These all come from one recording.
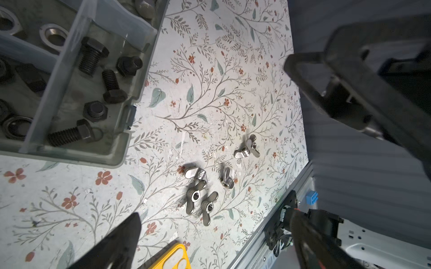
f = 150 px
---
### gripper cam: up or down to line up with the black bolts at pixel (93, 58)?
up

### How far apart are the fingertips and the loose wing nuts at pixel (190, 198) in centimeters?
roughly 16.9 centimetres

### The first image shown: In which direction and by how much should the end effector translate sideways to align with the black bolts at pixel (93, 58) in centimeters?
left 13.3 centimetres

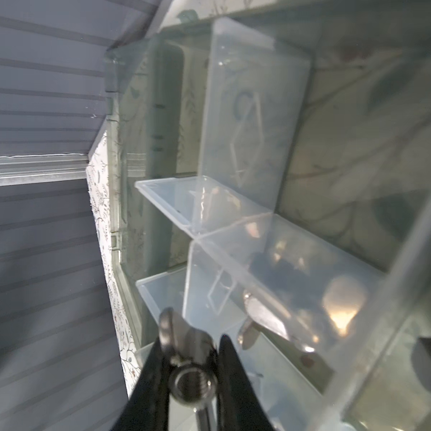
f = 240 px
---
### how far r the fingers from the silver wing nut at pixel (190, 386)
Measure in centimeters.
roughly 1.8 centimetres

